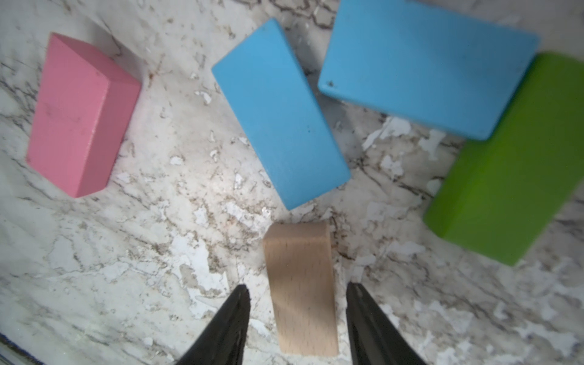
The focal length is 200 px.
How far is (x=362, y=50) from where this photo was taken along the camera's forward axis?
0.212 ft

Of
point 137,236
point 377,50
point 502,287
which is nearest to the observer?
point 377,50

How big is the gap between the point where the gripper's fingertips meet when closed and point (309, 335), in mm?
19

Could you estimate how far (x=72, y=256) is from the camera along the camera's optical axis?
0.428 ft

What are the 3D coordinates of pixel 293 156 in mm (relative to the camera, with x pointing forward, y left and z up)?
(77, 0, 9)

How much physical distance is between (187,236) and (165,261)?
0.024 metres

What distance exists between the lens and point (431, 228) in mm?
81

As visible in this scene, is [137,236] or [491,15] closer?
[491,15]

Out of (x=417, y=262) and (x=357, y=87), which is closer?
(x=357, y=87)

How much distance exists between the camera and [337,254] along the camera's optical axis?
10.0cm

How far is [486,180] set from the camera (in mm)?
68

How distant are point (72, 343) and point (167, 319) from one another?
9.6 centimetres

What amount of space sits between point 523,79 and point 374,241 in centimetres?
7.2

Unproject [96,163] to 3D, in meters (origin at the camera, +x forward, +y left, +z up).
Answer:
(0.097, 0.094, 0.008)

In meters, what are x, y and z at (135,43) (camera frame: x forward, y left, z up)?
(0.089, 0.069, 0.056)

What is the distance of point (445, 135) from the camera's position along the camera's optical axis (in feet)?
0.262

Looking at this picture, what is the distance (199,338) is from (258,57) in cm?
8.9

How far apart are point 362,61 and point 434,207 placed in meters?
0.060

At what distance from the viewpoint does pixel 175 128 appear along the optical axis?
0.317 feet

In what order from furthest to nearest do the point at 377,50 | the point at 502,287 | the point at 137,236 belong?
the point at 137,236
the point at 502,287
the point at 377,50

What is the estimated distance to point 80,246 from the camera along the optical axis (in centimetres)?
12.7

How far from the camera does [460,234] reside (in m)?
0.074

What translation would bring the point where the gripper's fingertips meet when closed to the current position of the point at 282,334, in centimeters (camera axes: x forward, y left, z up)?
(0.4, 0.6, -1.9)

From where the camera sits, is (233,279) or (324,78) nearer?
(324,78)

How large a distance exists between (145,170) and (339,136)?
9.8 centimetres

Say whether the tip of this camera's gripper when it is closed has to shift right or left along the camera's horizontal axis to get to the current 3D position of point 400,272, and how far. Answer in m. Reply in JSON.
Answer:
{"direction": "right", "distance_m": 0.050}

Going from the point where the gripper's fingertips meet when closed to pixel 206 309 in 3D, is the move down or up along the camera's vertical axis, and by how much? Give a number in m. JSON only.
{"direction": "down", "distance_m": 0.022}
